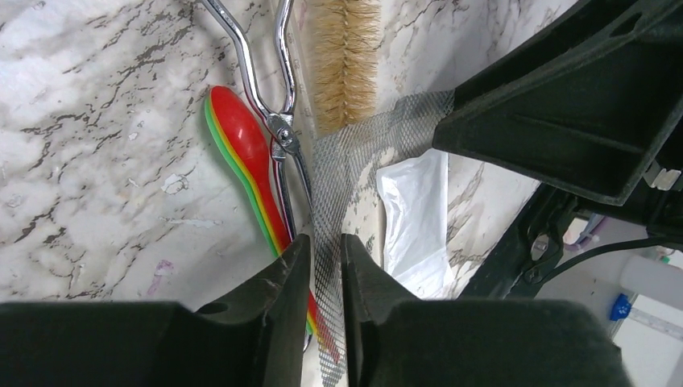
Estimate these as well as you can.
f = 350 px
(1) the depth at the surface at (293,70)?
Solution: 0.133 m.
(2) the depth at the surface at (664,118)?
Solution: 0.119 m.
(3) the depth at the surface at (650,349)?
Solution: 0.690 m.
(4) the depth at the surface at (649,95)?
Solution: 0.126 m.
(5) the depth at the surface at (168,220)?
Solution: 0.130 m.
